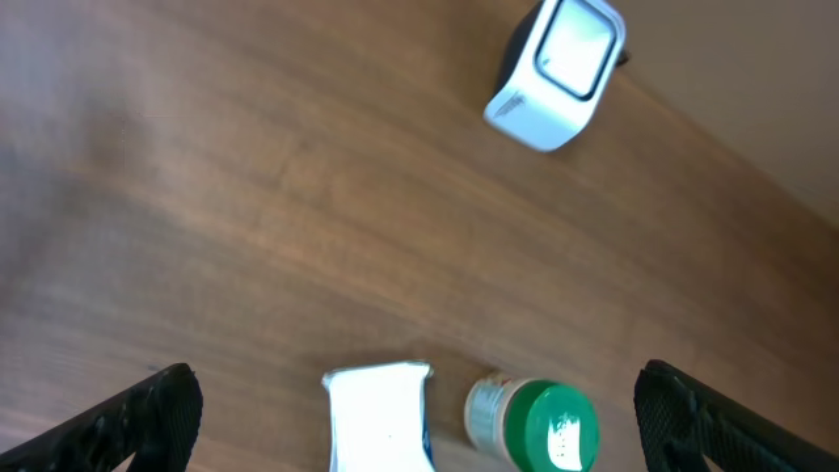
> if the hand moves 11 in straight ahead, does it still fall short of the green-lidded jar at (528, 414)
no
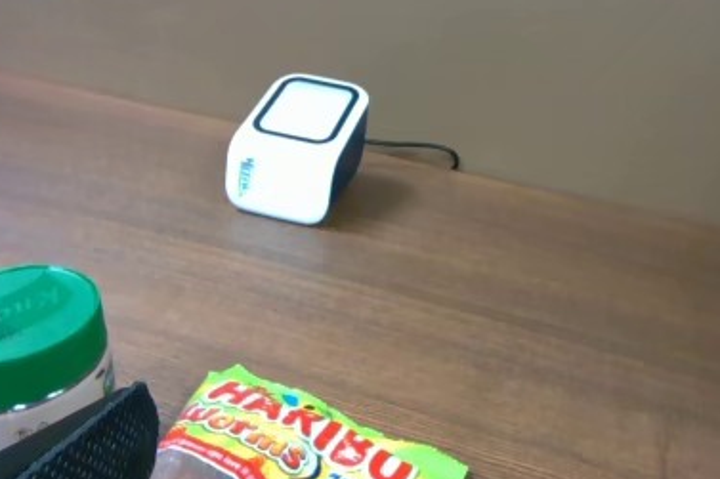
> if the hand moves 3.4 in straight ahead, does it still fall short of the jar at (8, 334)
yes
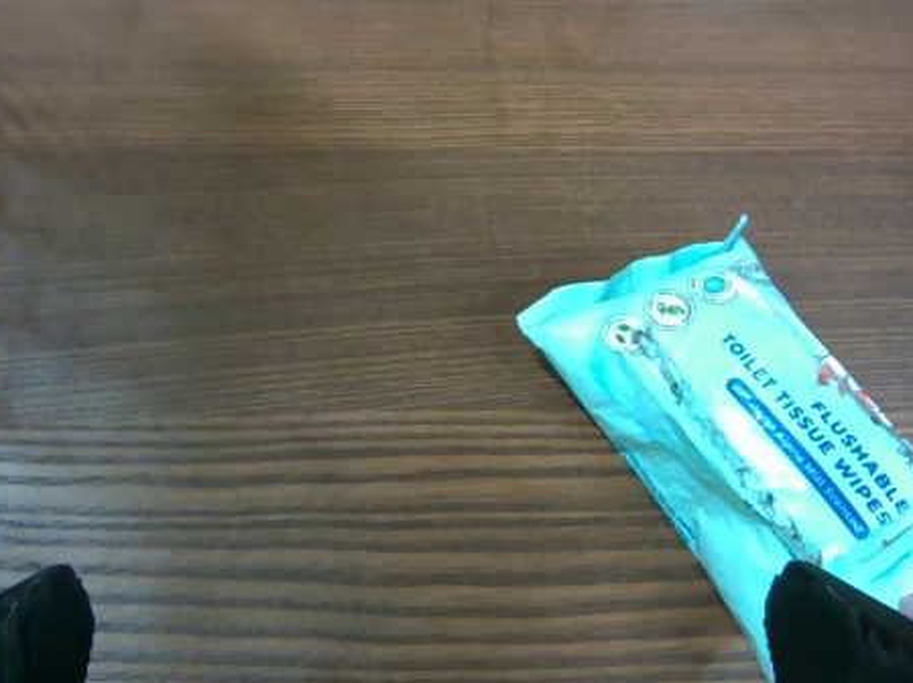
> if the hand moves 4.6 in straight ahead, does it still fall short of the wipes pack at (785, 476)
no
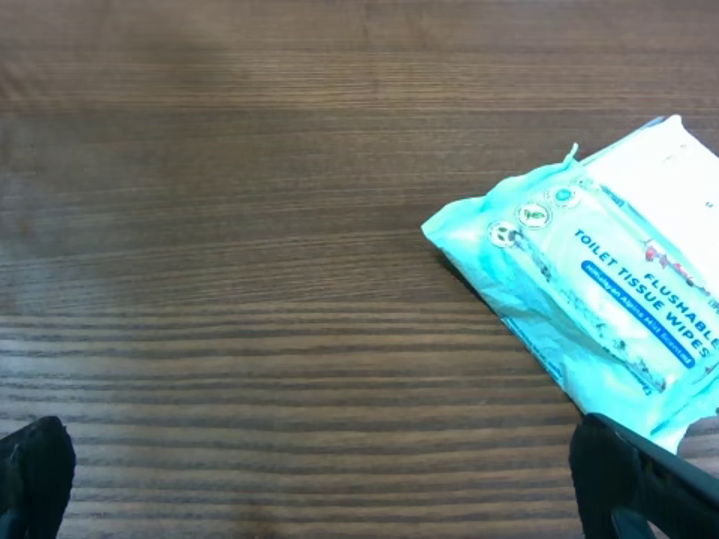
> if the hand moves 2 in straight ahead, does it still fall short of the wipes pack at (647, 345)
yes
